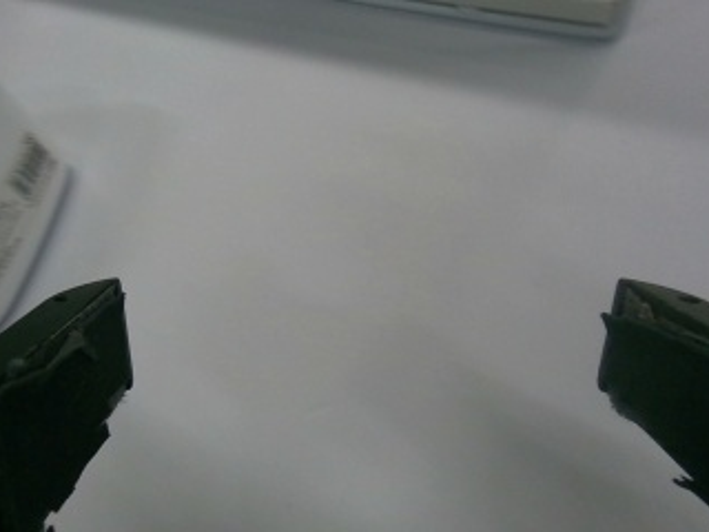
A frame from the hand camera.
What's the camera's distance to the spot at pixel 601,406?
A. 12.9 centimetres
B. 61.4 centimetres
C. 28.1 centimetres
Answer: A
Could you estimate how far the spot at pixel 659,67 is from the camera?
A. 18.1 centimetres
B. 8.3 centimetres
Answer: A
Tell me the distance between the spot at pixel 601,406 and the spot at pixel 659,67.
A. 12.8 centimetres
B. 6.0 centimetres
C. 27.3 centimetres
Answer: A
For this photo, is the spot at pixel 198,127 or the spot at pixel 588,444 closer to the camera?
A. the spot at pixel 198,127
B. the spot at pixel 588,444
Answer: B
